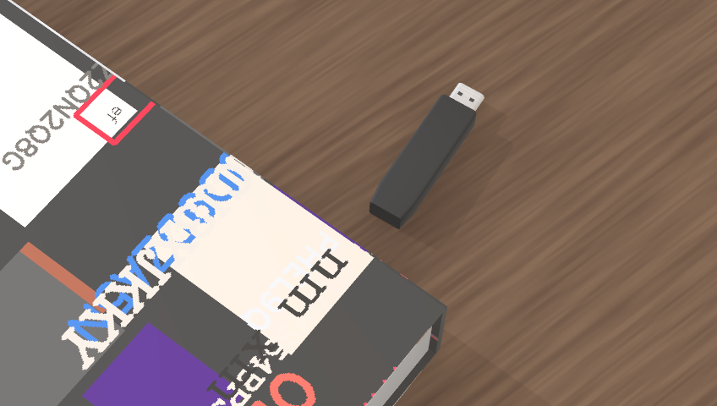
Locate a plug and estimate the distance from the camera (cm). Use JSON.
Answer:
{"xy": [425, 156], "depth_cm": 48.0}

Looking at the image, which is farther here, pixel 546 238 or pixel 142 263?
pixel 546 238

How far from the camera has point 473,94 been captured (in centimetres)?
49.2

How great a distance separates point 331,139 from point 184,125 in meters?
0.048

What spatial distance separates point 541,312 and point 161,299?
100 millimetres

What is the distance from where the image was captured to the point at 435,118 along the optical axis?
19.12 inches

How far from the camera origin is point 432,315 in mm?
437

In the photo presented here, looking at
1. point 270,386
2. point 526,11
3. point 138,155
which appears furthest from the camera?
point 526,11

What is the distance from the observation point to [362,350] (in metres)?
0.432

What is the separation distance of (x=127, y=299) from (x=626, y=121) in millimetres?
150

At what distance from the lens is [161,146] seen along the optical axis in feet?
1.497

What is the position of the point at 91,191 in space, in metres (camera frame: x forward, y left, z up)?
(0.450, 0.066, 0.003)

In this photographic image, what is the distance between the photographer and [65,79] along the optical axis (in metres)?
0.464

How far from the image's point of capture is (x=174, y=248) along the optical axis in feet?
1.455

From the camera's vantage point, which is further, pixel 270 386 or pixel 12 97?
pixel 12 97

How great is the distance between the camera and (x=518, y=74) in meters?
0.502

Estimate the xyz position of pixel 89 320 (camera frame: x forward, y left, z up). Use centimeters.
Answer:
(43.4, 6.5, -2.8)

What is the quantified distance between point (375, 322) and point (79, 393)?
7.2cm
